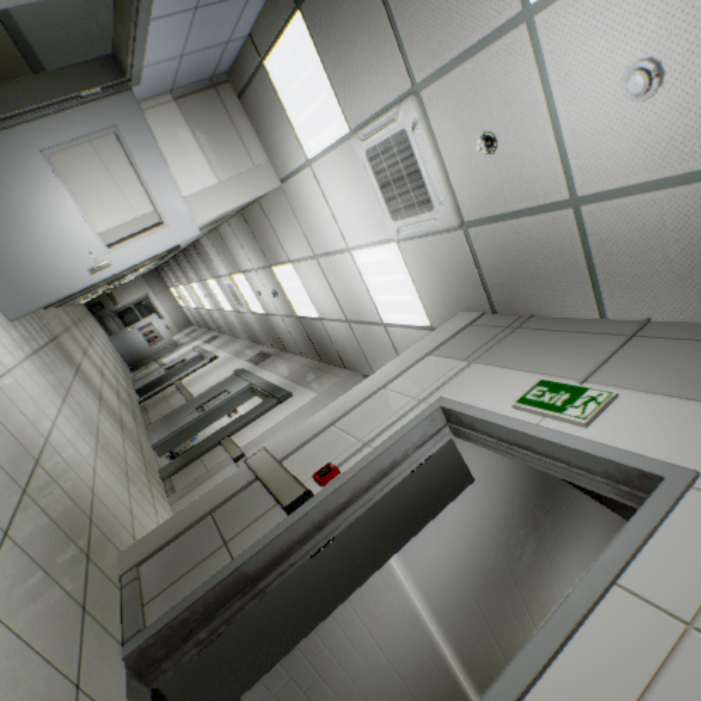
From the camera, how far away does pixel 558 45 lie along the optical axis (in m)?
2.31

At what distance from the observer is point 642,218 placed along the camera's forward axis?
2374mm

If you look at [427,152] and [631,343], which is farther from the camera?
[427,152]

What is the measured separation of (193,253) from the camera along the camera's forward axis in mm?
12802

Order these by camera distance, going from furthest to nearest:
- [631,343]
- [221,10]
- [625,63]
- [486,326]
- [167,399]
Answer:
[167,399] → [221,10] → [486,326] → [631,343] → [625,63]

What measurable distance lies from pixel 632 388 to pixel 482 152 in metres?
1.83

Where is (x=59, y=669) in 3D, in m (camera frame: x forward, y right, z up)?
(1.66, -1.05, -1.16)

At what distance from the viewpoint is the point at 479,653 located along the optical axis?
14.5 feet

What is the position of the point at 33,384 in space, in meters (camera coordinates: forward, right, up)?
(3.97, -2.64, -0.30)

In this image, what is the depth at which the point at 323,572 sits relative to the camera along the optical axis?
255cm

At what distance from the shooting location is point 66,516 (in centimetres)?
269

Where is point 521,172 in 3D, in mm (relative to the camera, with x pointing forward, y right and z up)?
(2860, 1103, 1133)

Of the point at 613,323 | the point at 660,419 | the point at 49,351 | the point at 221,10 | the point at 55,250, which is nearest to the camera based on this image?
the point at 660,419

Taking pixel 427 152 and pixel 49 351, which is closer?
pixel 427 152

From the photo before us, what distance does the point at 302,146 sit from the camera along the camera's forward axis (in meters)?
4.97

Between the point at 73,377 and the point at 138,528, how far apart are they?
2.91 meters

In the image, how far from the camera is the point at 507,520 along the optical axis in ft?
14.5

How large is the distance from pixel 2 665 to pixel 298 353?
8.27 meters

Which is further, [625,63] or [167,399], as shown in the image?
[167,399]

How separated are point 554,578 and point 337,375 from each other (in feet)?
14.3

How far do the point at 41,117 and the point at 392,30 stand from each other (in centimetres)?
307

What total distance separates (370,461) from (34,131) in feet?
13.2

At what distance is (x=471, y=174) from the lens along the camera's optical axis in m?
3.22
